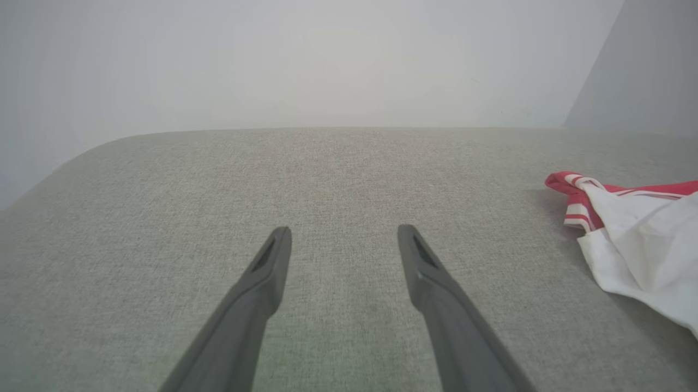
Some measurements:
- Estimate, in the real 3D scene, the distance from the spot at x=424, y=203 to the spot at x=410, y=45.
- about 15.9 in
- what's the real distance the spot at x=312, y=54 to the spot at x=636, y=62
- about 26.8 in
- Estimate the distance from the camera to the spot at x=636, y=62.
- about 20.8 in
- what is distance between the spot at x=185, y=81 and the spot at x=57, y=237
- about 15.4 in
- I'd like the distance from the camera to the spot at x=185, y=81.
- about 20.0 in
